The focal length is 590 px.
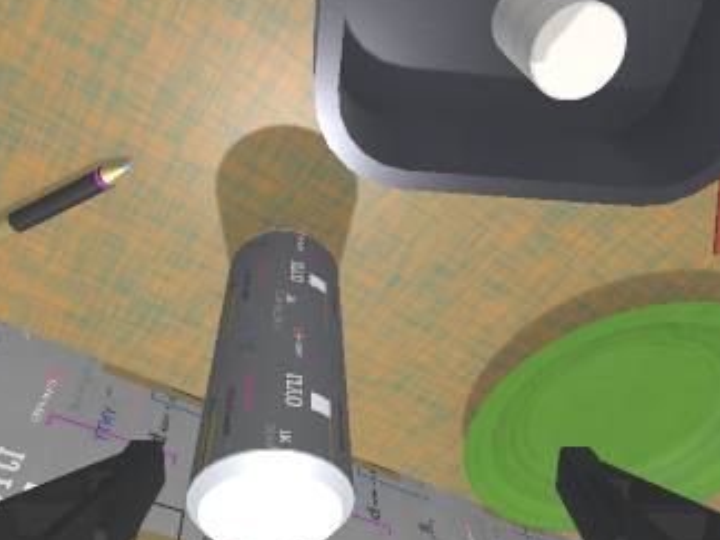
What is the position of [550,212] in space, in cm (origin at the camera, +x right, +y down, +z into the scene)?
(9.3, -2.8, 28.7)

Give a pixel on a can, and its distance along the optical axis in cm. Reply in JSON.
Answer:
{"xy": [276, 403], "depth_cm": 18.9}

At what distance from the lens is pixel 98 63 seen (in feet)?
0.763

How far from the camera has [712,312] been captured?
307 millimetres

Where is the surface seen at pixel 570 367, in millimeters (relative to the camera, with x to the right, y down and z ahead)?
(122, 57, 343)

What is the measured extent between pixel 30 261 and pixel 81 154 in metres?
0.065

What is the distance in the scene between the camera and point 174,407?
0.621 meters

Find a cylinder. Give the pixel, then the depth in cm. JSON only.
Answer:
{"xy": [558, 36], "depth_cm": 18.6}

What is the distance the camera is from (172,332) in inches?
12.31

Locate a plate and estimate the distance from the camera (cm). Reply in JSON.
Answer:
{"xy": [638, 405], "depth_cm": 36.8}

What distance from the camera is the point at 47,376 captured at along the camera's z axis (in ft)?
1.838

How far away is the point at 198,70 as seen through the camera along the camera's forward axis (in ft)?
0.776

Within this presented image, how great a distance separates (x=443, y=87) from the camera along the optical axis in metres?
0.245

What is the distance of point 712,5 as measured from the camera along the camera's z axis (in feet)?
0.745

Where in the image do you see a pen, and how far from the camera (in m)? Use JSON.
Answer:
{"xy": [27, 216], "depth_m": 0.258}
